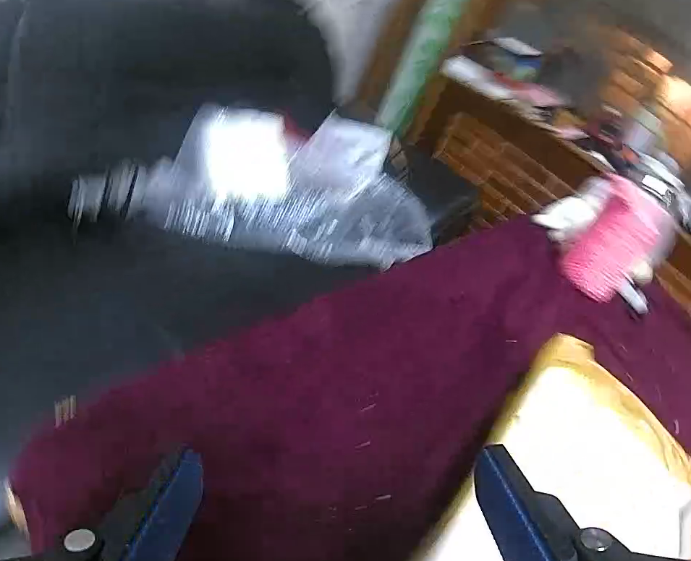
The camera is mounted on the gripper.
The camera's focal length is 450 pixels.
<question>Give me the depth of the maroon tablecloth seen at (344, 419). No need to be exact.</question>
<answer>Judging by eye, the maroon tablecloth seen at (344, 419) is 21 cm from the camera.</answer>
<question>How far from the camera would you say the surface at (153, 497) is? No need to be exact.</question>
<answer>The z-distance from the camera to the surface at (153, 497) is 8 cm.</answer>
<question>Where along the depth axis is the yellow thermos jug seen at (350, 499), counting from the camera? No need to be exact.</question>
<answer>I can't spot any yellow thermos jug.</answer>
